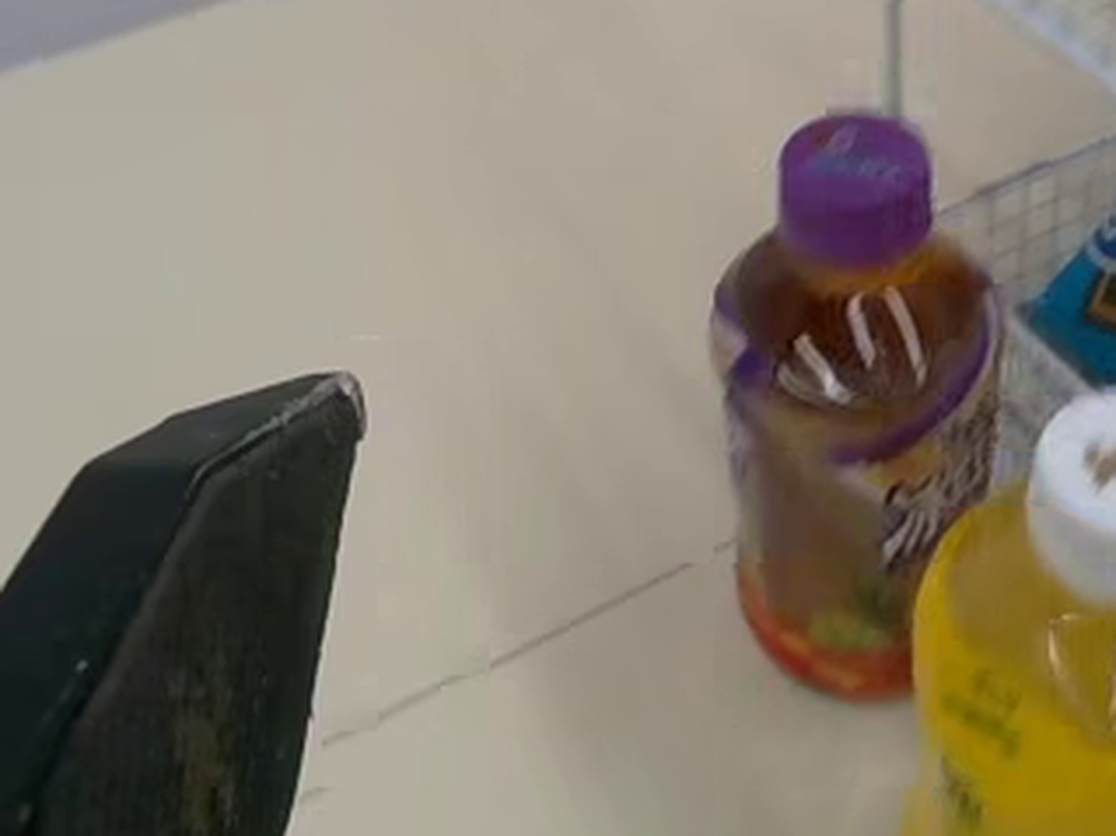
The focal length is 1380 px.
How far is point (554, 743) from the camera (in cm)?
35.1
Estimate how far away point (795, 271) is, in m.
0.284
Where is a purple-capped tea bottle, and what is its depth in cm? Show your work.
Position in the image: (855, 407)
Endpoints: (725, 405), (998, 405)
Span in pixels = 998 - 725 = 273 px
Real span ≈ 5.8 cm
Depth = focal length * real span / span in pixels = 1380 * 5.8 / 273 = 29.3 cm
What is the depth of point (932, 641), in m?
0.237
